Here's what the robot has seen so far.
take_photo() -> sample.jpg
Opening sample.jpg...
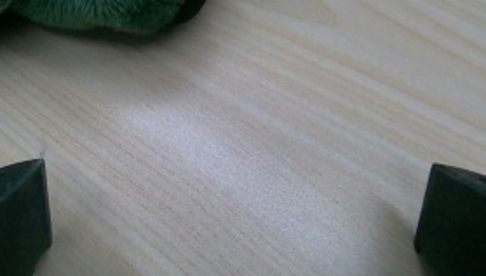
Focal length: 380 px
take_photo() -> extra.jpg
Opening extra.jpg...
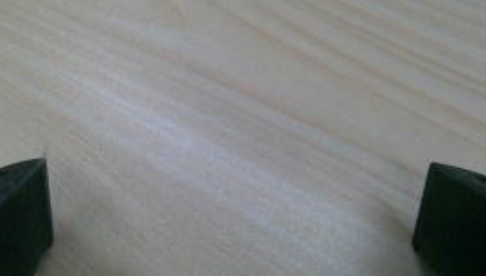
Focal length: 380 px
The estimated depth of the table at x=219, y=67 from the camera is 12.3 centimeters.
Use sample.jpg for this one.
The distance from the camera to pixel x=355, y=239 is 10.1 centimeters.
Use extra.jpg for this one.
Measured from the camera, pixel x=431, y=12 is 14.4 centimeters away.
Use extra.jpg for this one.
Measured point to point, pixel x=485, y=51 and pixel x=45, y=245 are 14.8 centimeters apart.
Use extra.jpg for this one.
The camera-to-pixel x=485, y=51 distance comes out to 13.7 centimeters.
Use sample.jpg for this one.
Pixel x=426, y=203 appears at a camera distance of 8.6 centimeters.
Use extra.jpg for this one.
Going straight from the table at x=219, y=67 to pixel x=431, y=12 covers 8.0 centimeters.
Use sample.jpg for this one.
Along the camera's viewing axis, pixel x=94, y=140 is 10.6 centimeters out.
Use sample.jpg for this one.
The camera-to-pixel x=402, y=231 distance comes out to 10.4 centimeters.
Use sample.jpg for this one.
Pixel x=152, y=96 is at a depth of 11.5 centimeters.
